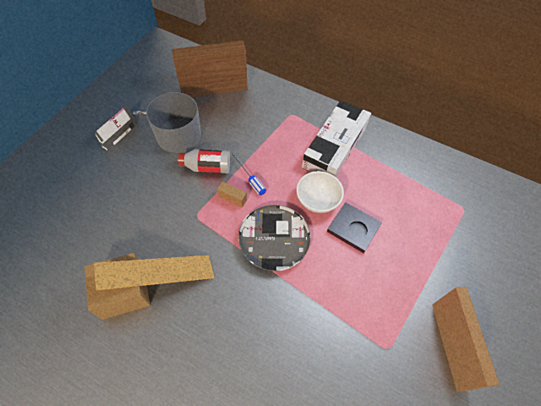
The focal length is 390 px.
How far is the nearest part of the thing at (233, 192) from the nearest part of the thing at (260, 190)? 0.026 m
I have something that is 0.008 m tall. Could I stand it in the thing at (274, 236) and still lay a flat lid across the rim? yes
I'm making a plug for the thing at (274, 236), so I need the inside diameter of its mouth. 0.144 m
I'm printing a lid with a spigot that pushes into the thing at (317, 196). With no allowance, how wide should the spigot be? 0.092 m
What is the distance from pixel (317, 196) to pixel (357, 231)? 0.114 m
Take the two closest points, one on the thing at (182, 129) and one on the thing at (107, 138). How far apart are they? 0.057 m
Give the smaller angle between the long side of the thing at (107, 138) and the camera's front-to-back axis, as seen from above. 31°
